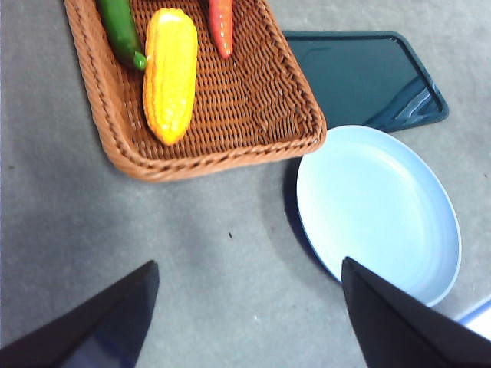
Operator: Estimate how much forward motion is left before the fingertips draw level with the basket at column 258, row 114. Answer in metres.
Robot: 0.27 m
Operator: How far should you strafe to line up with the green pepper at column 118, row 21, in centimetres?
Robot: left: 13 cm
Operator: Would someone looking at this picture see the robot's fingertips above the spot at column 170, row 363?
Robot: yes
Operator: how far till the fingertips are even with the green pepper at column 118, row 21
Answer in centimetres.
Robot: 26 cm
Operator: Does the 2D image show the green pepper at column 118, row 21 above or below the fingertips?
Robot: above
